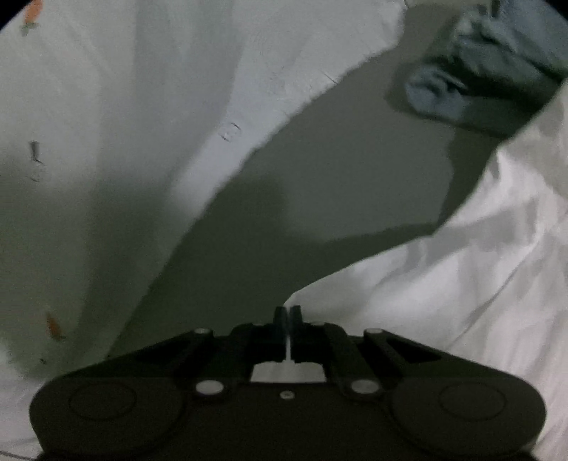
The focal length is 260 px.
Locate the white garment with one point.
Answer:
[443, 283]

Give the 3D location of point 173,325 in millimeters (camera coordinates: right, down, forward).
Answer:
(-167, 117, 342)

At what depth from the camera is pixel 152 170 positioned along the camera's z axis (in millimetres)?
307

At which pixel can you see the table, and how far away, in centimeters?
[319,177], 30.4 centimeters

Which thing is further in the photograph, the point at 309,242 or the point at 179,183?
the point at 179,183

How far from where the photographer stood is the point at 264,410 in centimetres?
4.8

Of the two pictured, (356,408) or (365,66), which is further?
(365,66)

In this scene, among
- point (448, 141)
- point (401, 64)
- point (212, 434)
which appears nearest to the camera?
point (212, 434)

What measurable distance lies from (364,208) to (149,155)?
0.268 m

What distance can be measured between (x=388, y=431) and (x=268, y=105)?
0.388 metres

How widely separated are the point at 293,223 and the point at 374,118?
0.170 m

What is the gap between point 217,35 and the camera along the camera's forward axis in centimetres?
23.3

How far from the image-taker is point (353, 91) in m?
0.334

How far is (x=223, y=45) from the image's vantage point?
0.246 metres

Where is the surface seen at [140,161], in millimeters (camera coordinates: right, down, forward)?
(-191, -107, 286)

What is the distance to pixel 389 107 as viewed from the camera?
286 millimetres

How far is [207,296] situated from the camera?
1.073 ft

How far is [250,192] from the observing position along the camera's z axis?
1.184ft

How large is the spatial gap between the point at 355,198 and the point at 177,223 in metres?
0.280
